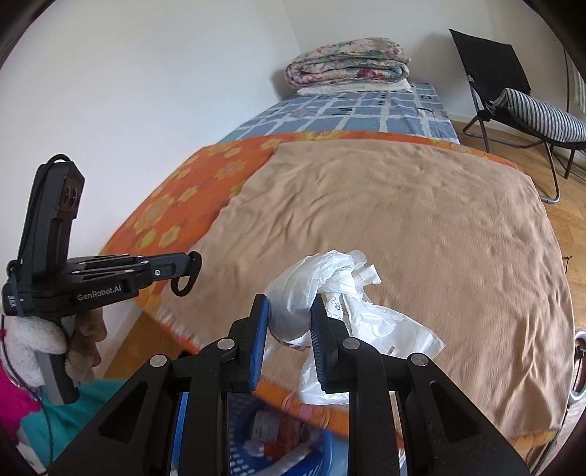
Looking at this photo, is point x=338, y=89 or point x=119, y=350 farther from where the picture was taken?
Probably point x=338, y=89.
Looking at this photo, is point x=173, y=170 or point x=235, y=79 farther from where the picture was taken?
Probably point x=235, y=79.
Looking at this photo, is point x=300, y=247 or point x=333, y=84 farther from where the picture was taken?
Probably point x=333, y=84.
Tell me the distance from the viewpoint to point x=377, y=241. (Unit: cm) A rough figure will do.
29 centimetres.
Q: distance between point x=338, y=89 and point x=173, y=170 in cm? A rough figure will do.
99 centimetres or so.
